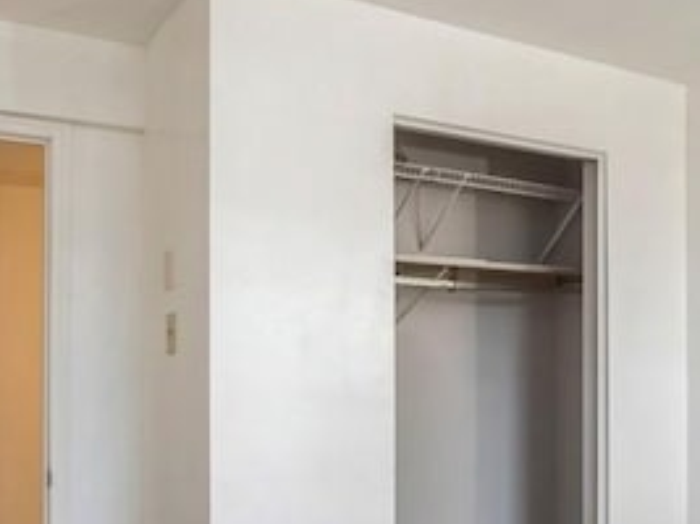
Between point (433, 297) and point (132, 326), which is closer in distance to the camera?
point (132, 326)

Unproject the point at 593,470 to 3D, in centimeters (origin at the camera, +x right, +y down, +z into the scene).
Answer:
(92, 79, 311)

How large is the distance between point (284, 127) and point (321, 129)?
0.12 m

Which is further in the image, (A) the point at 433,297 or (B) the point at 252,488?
(A) the point at 433,297

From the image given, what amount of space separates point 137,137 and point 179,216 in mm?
587

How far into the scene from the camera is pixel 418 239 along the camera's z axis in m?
3.70

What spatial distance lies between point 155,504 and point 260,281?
0.93 meters

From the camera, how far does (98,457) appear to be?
289cm

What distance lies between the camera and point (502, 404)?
3.84 meters

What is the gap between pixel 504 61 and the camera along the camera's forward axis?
3.00 metres

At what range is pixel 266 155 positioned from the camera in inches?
97.5

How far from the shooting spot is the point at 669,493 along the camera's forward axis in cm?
322

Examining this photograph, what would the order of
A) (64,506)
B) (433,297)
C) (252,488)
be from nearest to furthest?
(252,488)
(64,506)
(433,297)

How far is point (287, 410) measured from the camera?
2.42 metres

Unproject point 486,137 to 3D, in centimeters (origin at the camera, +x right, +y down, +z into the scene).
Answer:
(46, -41, 294)

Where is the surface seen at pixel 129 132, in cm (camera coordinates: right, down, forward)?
(-77, -44, 306)

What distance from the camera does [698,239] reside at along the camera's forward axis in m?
3.33

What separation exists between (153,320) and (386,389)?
0.83 m

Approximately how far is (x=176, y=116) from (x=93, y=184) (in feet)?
1.64

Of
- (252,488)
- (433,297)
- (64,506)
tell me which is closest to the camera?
(252,488)

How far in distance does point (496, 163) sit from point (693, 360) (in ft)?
4.06

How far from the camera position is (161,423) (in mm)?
2736

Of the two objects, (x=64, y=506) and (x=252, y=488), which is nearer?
(x=252, y=488)
